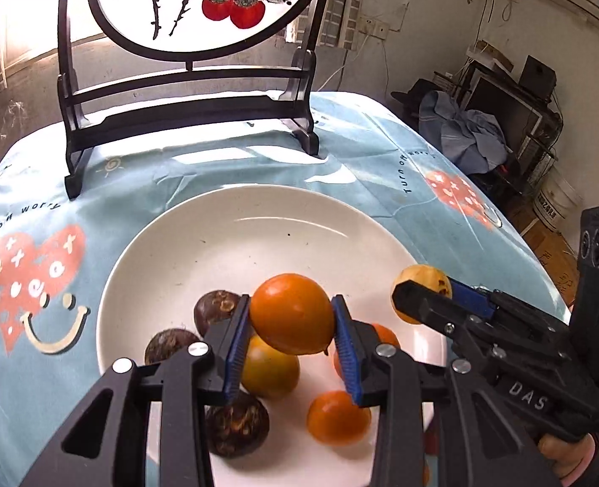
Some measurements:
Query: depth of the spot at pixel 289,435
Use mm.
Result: 134
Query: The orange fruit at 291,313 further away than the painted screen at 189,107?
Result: Nope
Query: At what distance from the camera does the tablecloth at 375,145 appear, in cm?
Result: 40.6
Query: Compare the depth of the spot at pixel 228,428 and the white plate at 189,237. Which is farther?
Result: white plate at 189,237
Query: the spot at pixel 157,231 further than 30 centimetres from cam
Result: Nope
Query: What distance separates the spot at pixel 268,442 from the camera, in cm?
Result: 12.9
